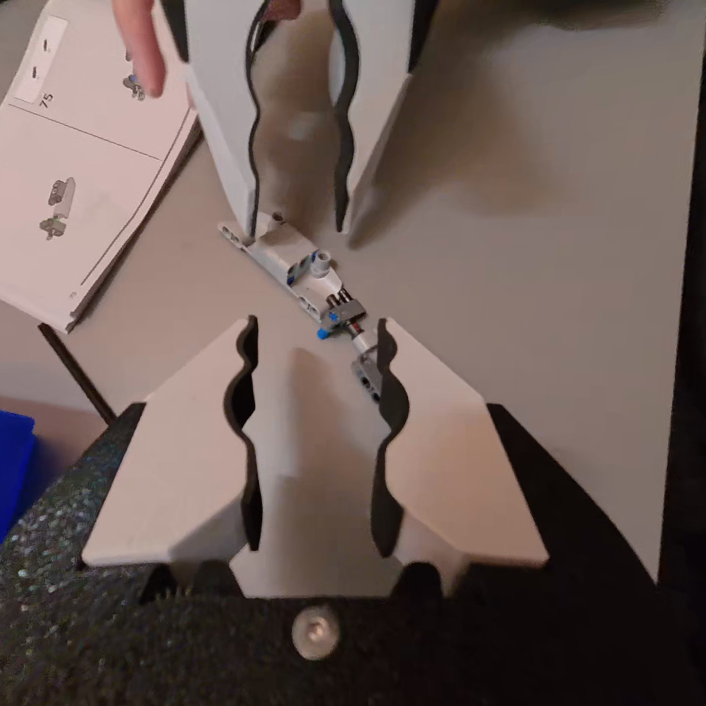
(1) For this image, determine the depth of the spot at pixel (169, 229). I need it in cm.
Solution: Somewhere near 20.6 centimeters.
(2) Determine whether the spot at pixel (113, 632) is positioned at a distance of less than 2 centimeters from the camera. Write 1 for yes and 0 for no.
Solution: 0
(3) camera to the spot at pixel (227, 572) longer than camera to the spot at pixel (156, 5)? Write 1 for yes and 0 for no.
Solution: 0
